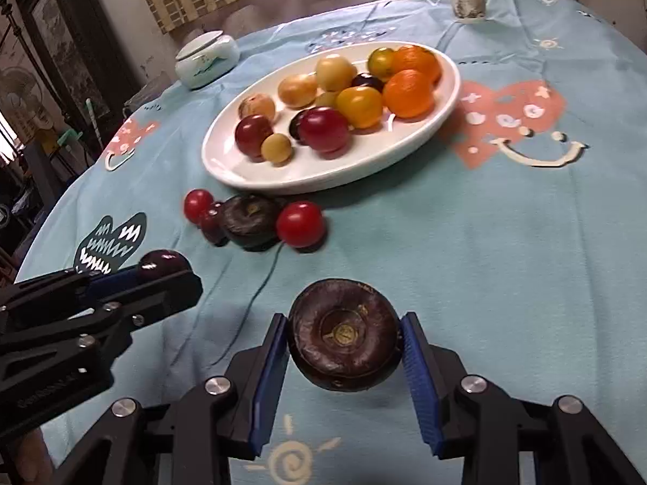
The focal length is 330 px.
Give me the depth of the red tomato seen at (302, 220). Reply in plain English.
The red tomato seen at (302, 220) sits 0.210 m from the camera.
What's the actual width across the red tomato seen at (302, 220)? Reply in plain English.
The true width of the red tomato seen at (302, 220) is 0.032 m.
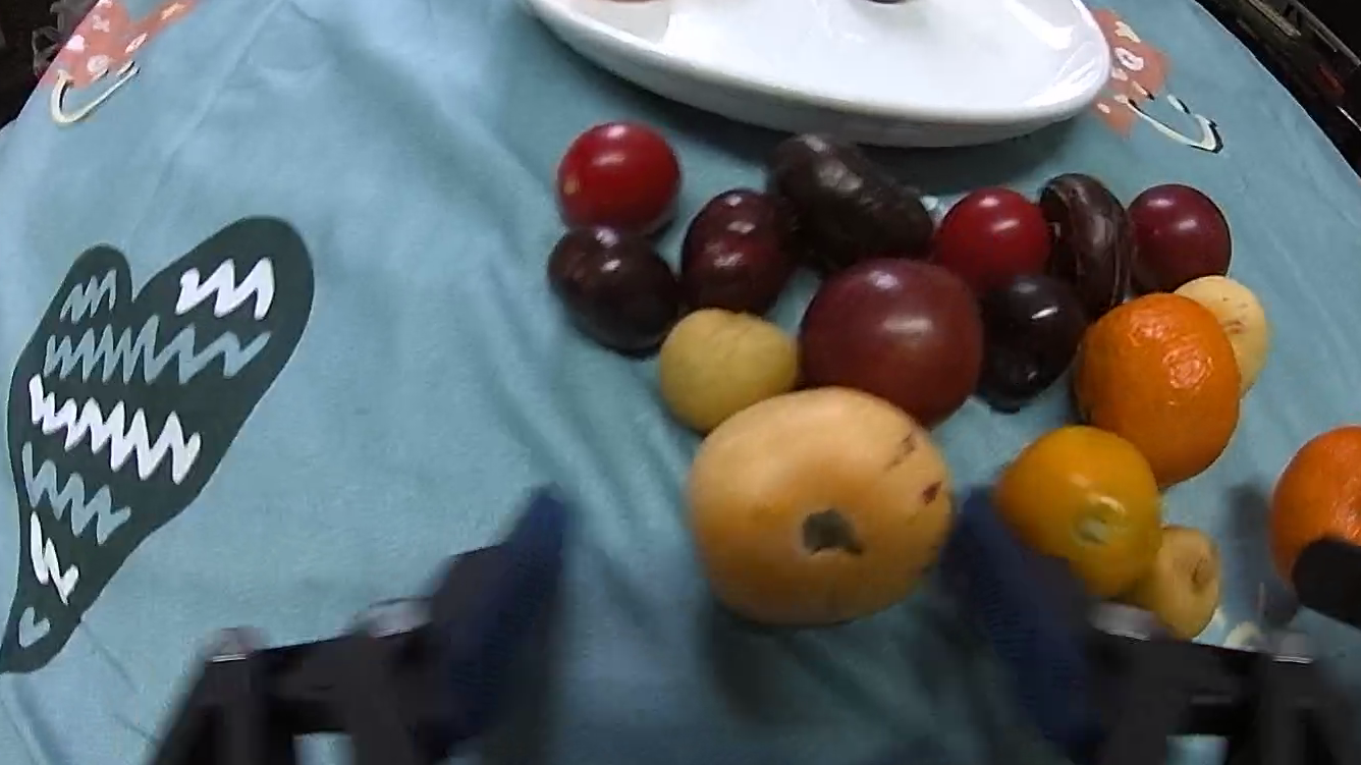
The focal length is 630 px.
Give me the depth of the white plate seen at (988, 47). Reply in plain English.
The white plate seen at (988, 47) sits 0.248 m from the camera.
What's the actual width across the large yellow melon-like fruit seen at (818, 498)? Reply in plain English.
The true width of the large yellow melon-like fruit seen at (818, 498) is 0.044 m.
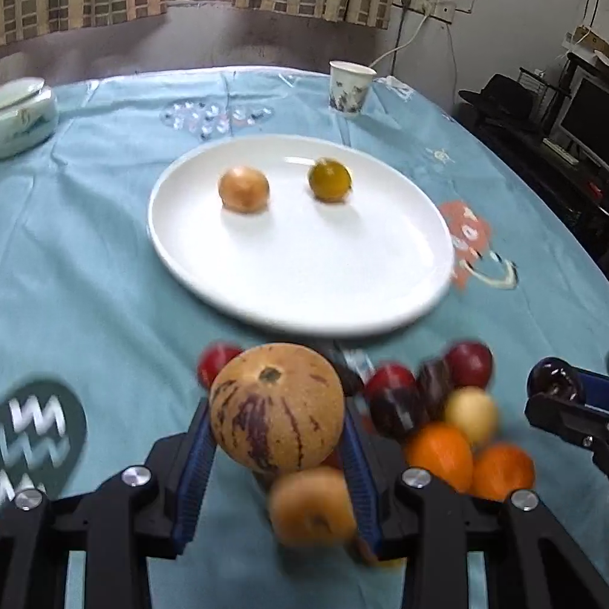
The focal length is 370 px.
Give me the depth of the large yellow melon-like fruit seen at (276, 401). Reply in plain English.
The large yellow melon-like fruit seen at (276, 401) sits 0.099 m from the camera.
